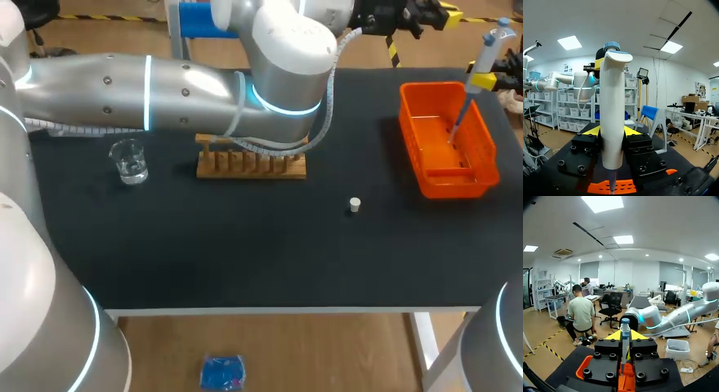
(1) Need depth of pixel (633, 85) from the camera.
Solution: 2.26 meters
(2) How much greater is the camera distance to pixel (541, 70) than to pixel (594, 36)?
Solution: 0.73 meters
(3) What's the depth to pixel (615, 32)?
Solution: 1.65 meters
